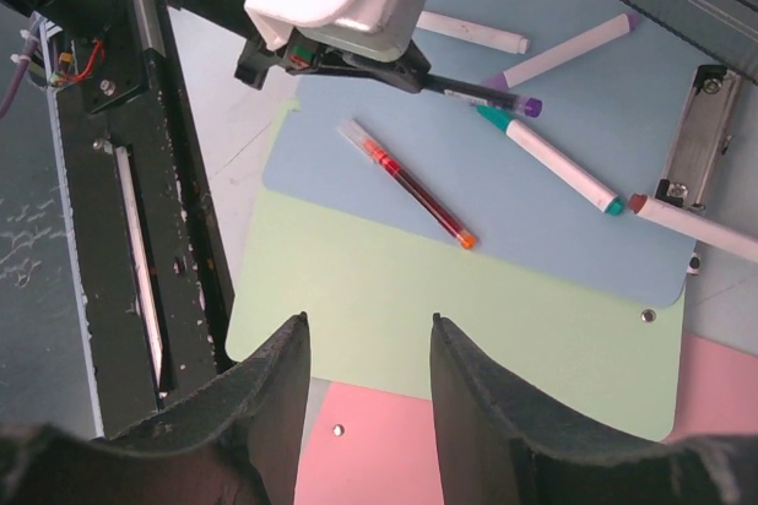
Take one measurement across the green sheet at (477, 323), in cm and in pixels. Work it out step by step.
True size ≈ 30.7 cm
Endpoints: (243, 273), (677, 366)
Size in pixels = √((677 − 243)² + (366 − 273)²) = 444 px
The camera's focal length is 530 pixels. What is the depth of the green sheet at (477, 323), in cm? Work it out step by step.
Distance from the camera = focal length × true size ÷ size in pixels = 530 × 30.7 ÷ 444 = 36.6 cm
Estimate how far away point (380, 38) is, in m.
0.157
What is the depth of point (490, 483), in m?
0.073
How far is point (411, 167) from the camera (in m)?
0.387
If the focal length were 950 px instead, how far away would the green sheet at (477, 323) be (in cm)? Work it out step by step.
Distance from the camera = focal length × true size ÷ size in pixels = 950 × 30.7 ÷ 444 = 65.7 cm
